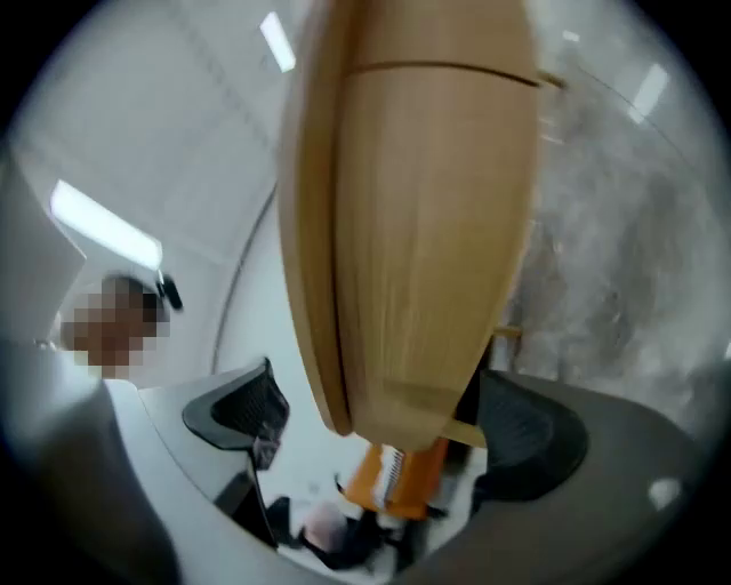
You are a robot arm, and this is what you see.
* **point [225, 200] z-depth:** 1.77 m
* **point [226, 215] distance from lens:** 1.85 m
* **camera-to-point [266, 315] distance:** 1.78 m
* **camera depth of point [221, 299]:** 1.84 m
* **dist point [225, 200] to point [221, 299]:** 1.33 m
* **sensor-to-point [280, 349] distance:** 1.61 m
